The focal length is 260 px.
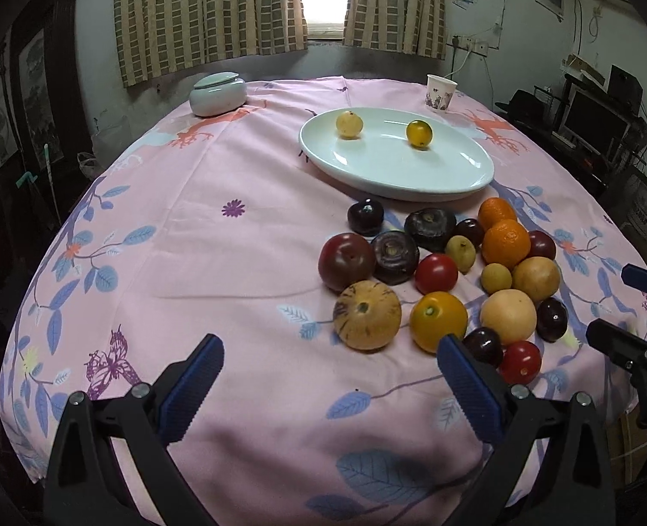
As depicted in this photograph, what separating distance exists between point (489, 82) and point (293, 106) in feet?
4.159

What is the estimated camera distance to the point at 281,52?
0.819 metres

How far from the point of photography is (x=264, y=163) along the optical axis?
0.314 m

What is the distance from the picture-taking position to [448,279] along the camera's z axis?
6.73 inches

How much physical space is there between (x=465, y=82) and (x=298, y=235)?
140.0cm

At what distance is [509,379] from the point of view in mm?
123

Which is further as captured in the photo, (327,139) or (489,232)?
(327,139)

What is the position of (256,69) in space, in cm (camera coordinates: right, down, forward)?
(-31.5, -88.9, 95.2)

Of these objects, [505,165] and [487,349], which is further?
[505,165]

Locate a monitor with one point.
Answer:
(595, 116)

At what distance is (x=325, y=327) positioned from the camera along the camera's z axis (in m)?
0.170

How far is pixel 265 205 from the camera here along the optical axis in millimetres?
260

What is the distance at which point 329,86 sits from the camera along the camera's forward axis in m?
0.580

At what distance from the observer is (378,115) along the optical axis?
378 mm

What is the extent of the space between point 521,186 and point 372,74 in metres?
1.055

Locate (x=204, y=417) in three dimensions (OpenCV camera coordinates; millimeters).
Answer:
(-69, 89, 122)

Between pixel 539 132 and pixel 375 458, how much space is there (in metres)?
1.364

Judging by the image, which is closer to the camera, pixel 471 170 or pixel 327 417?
pixel 327 417
